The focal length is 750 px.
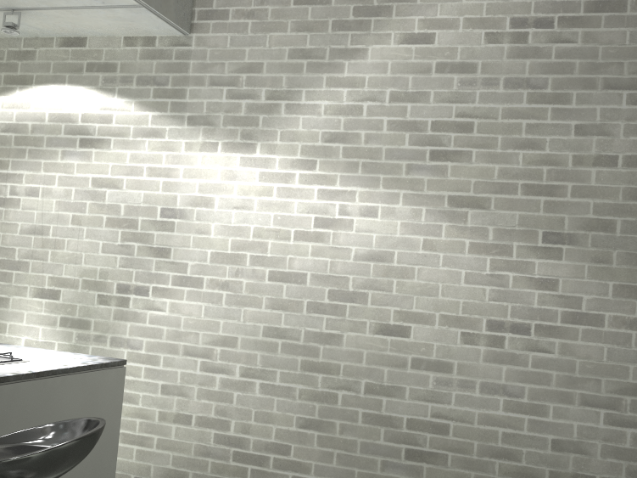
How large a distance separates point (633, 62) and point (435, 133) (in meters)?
1.15

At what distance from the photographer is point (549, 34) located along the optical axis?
14.0ft

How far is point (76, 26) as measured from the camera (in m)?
5.08

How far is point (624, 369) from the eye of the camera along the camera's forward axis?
4.00 meters

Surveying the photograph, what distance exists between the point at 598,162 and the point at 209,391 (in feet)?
8.90

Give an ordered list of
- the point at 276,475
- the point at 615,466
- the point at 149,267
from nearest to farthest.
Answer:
the point at 615,466
the point at 276,475
the point at 149,267

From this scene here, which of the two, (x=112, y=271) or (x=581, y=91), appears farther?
(x=112, y=271)

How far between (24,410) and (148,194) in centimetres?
213

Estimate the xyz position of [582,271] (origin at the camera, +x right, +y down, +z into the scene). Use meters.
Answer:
(1.46, 0.18, 4.11)

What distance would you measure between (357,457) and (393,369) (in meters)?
0.56

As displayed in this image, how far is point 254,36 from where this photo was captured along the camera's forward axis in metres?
4.86

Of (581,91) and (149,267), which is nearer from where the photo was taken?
(581,91)

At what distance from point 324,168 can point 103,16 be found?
1.71 m

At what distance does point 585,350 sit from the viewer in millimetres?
4069

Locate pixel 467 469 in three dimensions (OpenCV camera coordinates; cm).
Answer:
(85, 131, 422)

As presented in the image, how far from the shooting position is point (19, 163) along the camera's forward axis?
5.36 m

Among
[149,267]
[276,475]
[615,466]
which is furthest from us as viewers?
[149,267]

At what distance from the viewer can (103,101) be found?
17.0ft

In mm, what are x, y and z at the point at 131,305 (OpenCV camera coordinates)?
(-1233, 436, 4991)

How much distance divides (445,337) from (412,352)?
215 millimetres

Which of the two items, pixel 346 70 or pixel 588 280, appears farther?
pixel 346 70

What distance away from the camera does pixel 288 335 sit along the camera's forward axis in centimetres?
463

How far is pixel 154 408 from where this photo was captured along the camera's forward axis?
4878 millimetres
